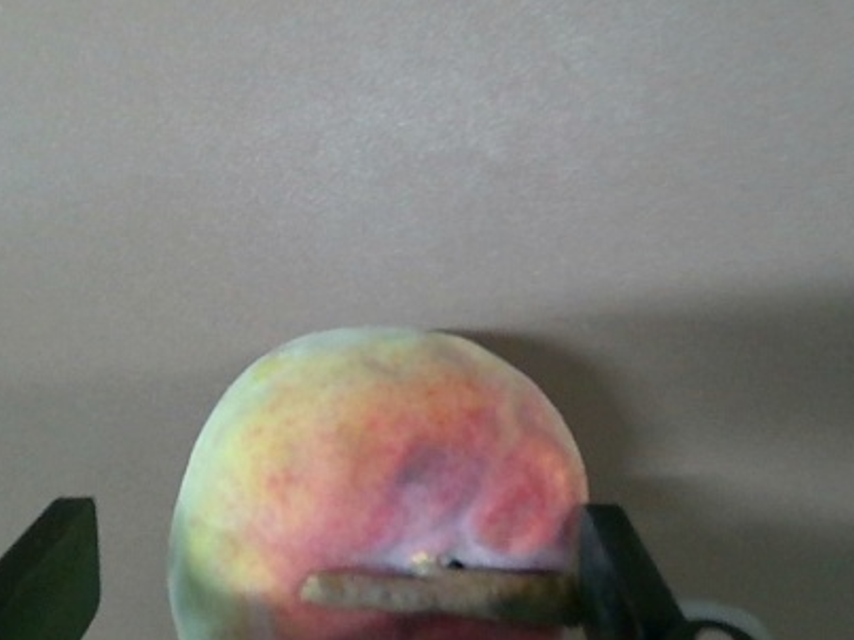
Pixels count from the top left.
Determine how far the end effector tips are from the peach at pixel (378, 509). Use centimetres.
3.6
